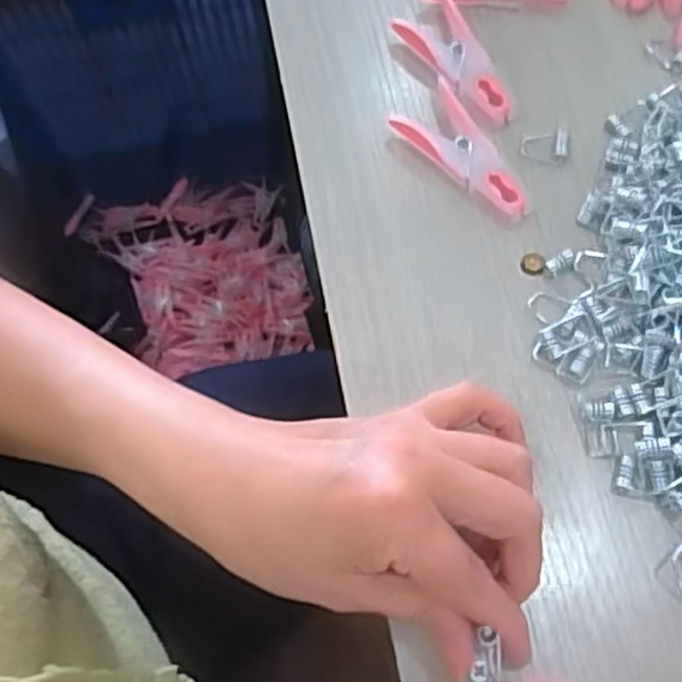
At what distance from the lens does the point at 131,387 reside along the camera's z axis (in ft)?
1.011

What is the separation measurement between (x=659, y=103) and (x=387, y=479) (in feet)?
0.800

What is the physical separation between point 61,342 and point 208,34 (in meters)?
0.926

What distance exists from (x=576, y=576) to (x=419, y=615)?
2.80 inches

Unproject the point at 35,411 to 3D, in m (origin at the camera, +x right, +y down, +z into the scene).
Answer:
(-0.117, 0.028, 0.308)

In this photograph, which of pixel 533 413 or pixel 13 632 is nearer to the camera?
pixel 13 632

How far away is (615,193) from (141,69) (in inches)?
39.40

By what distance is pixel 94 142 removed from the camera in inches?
50.36

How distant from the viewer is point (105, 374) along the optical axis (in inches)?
12.38

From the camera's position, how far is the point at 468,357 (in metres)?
0.330

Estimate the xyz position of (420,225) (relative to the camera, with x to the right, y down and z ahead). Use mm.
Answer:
(39, -54, 365)

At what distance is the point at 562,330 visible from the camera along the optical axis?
0.326 metres

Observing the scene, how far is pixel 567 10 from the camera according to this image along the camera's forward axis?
404 millimetres

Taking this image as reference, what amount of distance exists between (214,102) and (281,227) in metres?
0.227

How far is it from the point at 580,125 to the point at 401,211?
9.8 cm

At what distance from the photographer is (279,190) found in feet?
4.079

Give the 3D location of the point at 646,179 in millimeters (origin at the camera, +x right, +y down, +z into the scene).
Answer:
(141, -73, 348)

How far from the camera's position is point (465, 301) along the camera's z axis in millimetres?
343

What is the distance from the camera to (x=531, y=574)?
267 millimetres
